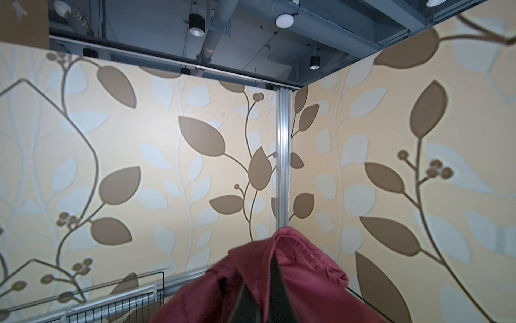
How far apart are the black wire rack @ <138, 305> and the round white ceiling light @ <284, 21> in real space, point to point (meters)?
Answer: 2.591
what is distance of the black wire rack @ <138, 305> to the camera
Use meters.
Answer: 0.439
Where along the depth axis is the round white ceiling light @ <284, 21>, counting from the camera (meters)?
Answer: 2.161
